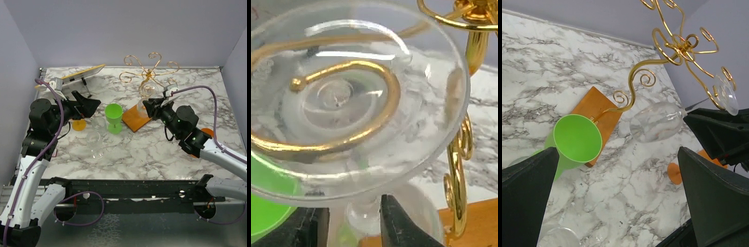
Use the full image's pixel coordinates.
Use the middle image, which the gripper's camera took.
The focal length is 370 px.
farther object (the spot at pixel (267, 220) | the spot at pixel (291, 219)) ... spot at pixel (267, 220)
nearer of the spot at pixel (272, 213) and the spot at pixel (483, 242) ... spot at pixel (272, 213)
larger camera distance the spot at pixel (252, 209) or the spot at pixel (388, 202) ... spot at pixel (252, 209)
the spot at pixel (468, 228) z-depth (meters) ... 0.410
